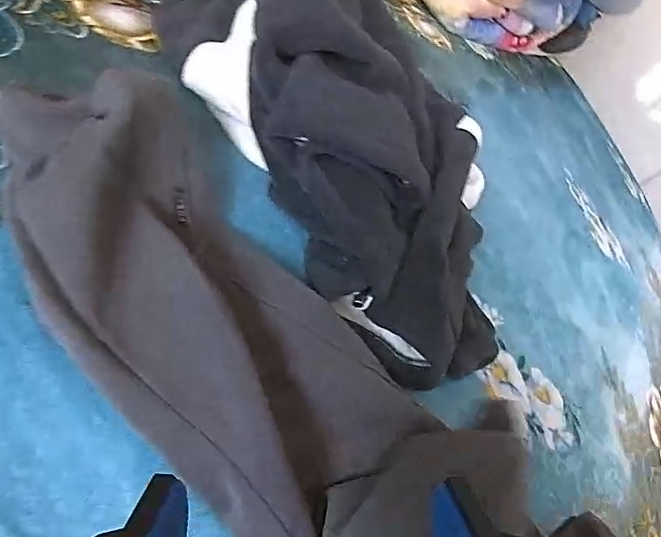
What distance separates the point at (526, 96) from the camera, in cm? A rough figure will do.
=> 101 cm
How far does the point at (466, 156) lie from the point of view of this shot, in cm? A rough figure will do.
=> 43 cm
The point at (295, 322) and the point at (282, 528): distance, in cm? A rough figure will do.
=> 13 cm
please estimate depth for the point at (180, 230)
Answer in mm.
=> 305 mm
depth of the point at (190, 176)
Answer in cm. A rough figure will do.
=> 32 cm
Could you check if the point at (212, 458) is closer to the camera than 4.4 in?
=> No
